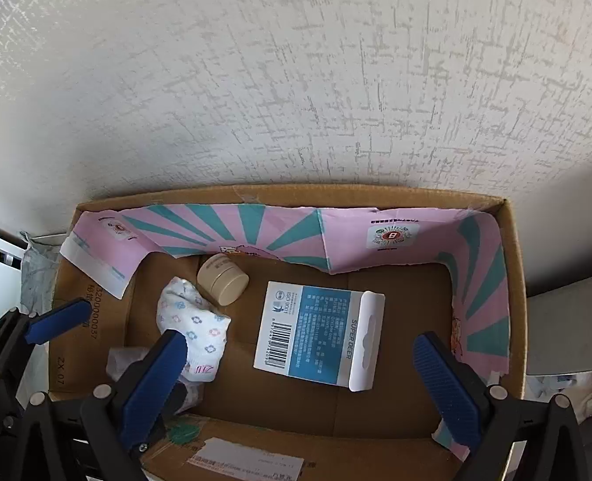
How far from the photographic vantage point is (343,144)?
0.124 m

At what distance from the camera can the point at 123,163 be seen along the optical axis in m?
0.144

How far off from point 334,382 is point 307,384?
2.9cm

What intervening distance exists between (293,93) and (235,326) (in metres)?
0.173

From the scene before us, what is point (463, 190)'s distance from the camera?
14.1 cm

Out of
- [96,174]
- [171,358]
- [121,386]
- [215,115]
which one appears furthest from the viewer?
[96,174]

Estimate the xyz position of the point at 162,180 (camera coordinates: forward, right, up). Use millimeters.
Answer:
(163, -89, 42)

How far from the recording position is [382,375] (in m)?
0.167

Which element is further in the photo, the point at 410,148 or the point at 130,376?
the point at 410,148

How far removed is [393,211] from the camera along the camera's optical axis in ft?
0.415

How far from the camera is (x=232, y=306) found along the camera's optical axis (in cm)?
20.9

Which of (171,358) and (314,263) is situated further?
(314,263)

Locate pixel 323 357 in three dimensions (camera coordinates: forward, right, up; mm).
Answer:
(164, 18, -76)

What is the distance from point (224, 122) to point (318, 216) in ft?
0.218

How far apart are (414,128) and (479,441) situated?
12.0 cm

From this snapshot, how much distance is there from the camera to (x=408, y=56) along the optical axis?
72 mm

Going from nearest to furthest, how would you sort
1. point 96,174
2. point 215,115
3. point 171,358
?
point 171,358 → point 215,115 → point 96,174

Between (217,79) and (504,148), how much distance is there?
136mm

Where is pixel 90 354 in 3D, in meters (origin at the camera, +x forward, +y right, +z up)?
(0.175, -0.188, -0.100)

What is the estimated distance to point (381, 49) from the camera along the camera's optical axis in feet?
0.234

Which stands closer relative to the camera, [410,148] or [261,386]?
[410,148]

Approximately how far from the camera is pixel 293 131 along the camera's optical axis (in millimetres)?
119

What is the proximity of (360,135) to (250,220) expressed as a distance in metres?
0.079
